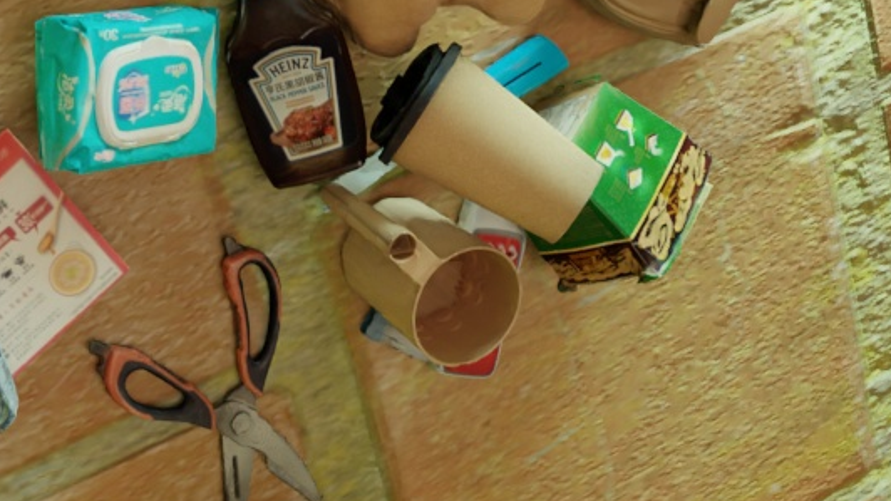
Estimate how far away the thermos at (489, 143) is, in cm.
99.8
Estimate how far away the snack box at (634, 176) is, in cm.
108.5
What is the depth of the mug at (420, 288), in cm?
102.9
